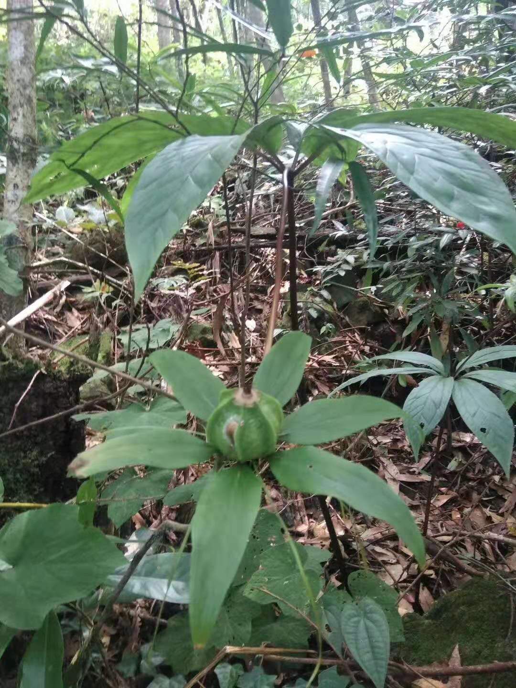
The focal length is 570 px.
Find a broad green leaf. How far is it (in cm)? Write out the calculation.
Pixel: (220, 542)
Endpoints: (195, 645), (239, 466)
Apparent size = sqrt((239 - 195)^2 + (645 - 466)^2) = 184 px
Physical size: about 6.2 cm
Distance from the camera = focal length * physical size / apparent size = 570 * 6.2 / 184 = 19.2 cm
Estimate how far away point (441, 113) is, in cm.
28.2
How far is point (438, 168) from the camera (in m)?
0.242
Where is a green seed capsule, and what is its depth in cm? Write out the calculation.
Pixel: (245, 424)
Endpoints: (209, 443), (281, 406)
Apparent size = sqrt((281 - 209)^2 + (443 - 406)^2) = 81 px
Physical size: about 3.2 cm
Distance from the camera = focal length * physical size / apparent size = 570 * 3.2 / 81 = 22.5 cm
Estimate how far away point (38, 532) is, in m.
0.300
